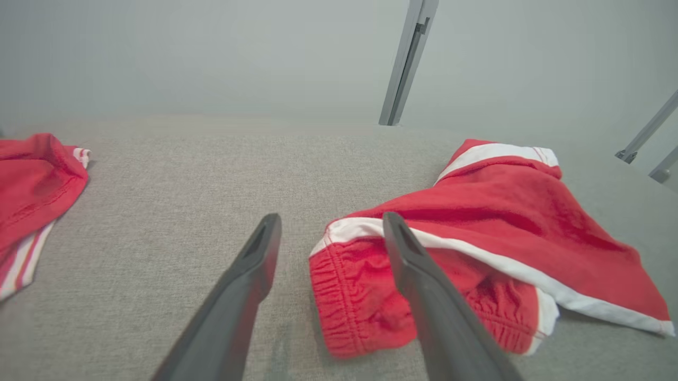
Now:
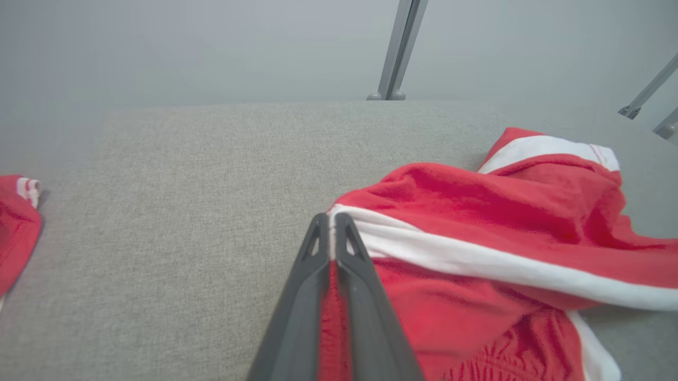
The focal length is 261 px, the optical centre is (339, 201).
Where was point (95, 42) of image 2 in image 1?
[141, 64]
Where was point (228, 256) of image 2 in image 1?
[224, 213]
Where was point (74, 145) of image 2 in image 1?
[118, 133]
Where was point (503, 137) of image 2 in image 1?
[463, 146]
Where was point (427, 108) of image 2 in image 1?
[411, 131]
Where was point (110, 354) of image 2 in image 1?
[125, 265]
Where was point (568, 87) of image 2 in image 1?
[561, 128]
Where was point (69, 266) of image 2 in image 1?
[103, 209]
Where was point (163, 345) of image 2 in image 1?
[165, 264]
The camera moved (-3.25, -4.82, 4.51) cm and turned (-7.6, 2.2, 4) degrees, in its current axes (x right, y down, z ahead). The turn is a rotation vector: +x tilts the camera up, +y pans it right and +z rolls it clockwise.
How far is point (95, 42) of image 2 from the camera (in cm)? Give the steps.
In image 1: (141, 64)
Lens distortion: too large to triangulate
Depth ≈ 44.0 cm
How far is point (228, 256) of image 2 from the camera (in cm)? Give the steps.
In image 1: (224, 213)
Lens distortion: small
Corrected for the turn = (224, 213) rotated by (7.6, -2.2, -4) degrees = (212, 187)
Disparity in y = 187 − 256 = -69 px
Pixels from centre = 187 − 201 = -14 px
Depth = (focal length × move down − pixels from centre × move ahead) / disparity = (261 × (-4.82) − (-14) × 4.51) / (-69) = (-1258.02 − (-63.14)) / (-69) = -1194.88 / (-69) = 17.3 cm
